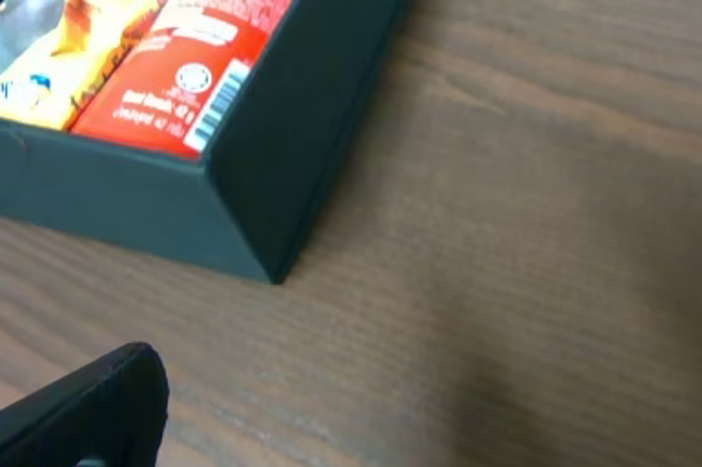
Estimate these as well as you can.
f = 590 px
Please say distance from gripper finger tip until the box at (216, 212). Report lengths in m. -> 0.111
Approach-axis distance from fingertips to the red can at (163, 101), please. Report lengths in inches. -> 4.1
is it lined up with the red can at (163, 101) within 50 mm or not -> No.
